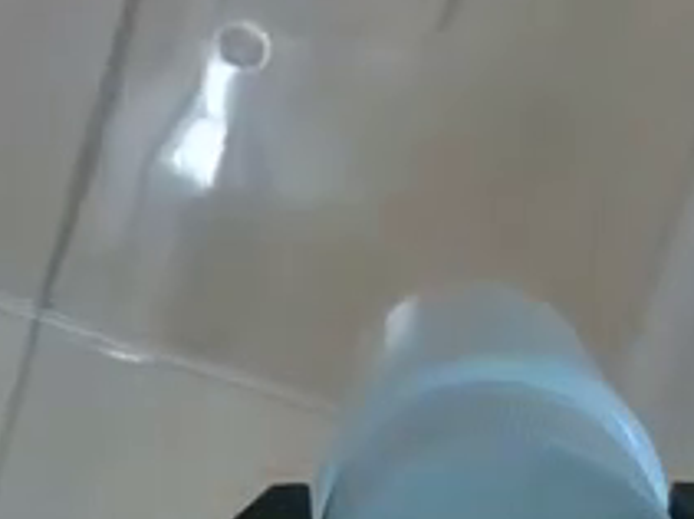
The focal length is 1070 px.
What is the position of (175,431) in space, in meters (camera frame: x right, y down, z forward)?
(-0.033, 0.034, 0.210)

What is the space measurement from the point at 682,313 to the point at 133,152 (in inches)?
4.24

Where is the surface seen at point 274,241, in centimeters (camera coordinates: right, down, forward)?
(-1.3, -0.3, 20.5)

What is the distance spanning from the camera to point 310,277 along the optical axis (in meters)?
0.205

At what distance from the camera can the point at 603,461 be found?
0.309 feet

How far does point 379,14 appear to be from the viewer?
0.654 ft

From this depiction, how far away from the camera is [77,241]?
8.15 inches

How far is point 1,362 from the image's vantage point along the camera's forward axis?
0.691ft

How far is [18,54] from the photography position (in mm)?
204

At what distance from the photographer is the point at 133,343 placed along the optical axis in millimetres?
208

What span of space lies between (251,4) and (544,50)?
0.176ft

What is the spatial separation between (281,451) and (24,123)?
78mm

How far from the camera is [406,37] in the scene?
0.655 ft

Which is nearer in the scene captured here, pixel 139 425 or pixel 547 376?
pixel 547 376

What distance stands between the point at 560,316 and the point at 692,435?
0.119ft

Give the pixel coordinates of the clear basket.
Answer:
(24, 169)
